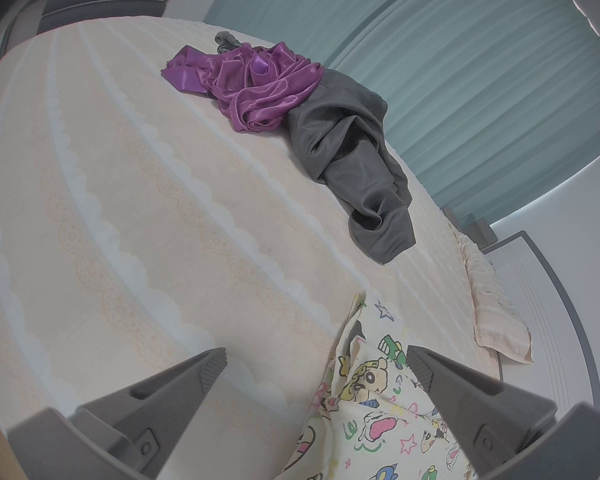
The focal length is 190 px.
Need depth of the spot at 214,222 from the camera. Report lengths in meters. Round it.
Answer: ~0.14 m
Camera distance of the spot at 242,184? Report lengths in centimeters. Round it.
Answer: ~18 cm
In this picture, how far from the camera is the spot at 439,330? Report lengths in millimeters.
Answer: ~271 mm
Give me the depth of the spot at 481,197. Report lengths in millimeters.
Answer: ~1108 mm
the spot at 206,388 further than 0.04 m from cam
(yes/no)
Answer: yes
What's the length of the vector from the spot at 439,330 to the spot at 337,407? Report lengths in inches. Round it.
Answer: ~11 in
